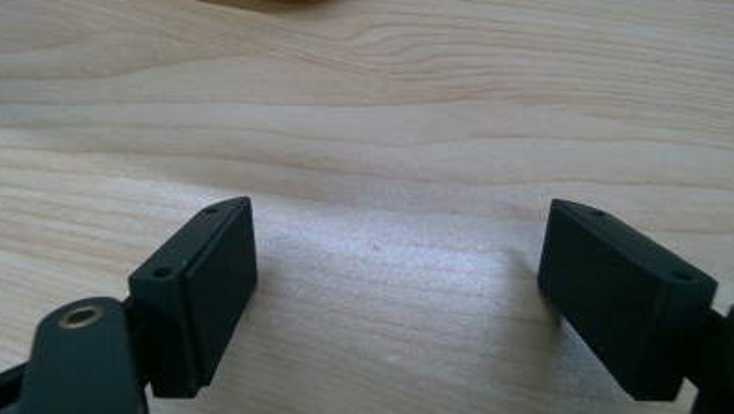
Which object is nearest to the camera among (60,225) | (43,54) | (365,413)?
(365,413)

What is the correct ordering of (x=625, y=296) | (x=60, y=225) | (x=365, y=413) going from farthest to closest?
(x=60, y=225) → (x=365, y=413) → (x=625, y=296)

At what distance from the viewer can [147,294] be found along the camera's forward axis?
0.061 m

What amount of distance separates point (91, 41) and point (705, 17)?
22.5cm

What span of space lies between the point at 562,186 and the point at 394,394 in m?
0.073

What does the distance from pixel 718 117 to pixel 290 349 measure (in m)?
0.147

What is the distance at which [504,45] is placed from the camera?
0.143 m

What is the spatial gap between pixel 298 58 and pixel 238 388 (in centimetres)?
10.5

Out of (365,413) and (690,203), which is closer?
(365,413)

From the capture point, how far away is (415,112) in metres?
0.128

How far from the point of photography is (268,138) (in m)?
0.123

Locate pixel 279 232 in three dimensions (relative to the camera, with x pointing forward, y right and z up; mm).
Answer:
(108, -23, -7)

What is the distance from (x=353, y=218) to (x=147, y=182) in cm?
6.0

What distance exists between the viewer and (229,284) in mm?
78

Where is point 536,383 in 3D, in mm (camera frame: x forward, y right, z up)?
(90, 38, -40)

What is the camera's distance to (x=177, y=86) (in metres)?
0.133

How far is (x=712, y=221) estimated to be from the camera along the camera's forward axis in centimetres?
11.0

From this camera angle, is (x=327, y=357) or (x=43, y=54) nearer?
(x=327, y=357)

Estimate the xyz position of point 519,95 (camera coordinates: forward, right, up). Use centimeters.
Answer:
(13.2, 5.0, 3.6)

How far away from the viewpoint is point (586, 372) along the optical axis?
91mm

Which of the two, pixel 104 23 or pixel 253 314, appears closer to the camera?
pixel 253 314

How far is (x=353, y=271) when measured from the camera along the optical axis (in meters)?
0.102

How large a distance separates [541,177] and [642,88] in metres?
0.054
